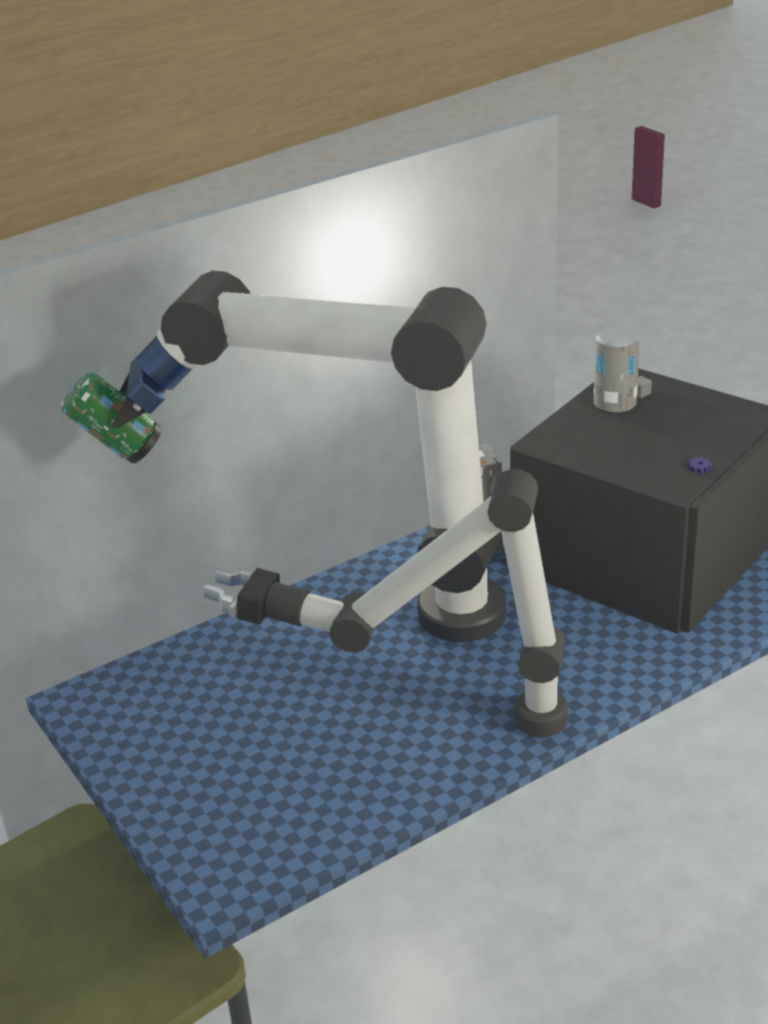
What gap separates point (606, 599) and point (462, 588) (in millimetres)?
245

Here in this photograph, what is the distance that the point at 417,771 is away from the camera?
194.3 centimetres

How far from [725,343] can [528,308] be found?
5.431ft

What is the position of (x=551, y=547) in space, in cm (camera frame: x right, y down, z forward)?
(25.8, 5.5, 223.3)

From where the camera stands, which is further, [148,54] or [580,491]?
[148,54]

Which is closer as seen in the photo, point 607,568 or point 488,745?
point 488,745

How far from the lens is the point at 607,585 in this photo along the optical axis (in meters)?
2.196

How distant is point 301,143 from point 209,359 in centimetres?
402.2

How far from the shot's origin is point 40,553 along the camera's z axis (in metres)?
2.428

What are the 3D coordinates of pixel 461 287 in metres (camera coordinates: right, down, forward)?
(0.144, -0.416, 2.690)

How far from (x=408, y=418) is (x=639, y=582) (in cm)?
74.8

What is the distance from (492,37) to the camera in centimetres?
637.0

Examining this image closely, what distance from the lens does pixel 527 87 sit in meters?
6.391

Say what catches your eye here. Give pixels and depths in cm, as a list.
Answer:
- cube (643, 387): 228.8 cm
- jar (100, 414): 217.2 cm

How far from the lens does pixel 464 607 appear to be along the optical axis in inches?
85.05

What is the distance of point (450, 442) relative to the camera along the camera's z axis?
2006mm

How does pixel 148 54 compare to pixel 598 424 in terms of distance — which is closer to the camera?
pixel 598 424

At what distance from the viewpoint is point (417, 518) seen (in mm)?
2893
